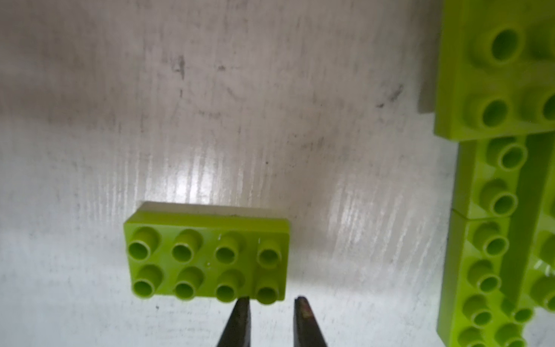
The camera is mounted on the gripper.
Question: Check whether the distance from the camera to the spot at [224, 100] exceeds 65 millimeters. (Y/N)
Answer: Y.

Question: Check whether the distance from the camera to the spot at [417, 276] exceeds 80 millimeters. (Y/N)
Answer: Y.

Question: Check whether the distance from the camera to the spot at [440, 158] exceeds 300 millimeters. (Y/N)
Answer: N.

Question: Check whether the distance from the camera to the spot at [320, 244] exceeds 200 millimeters. (Y/N)
Answer: N.

Question: Check whether the distance from the camera to the spot at [361, 306] exceeds 90 millimeters. (Y/N)
Answer: Y.

Question: Check whether the distance from the camera to the spot at [463, 232] exceeds 50 millimeters. (Y/N)
Answer: Y.

Question: what depth is the spot at [244, 132] at
(in mm)
Answer: 98 millimeters.

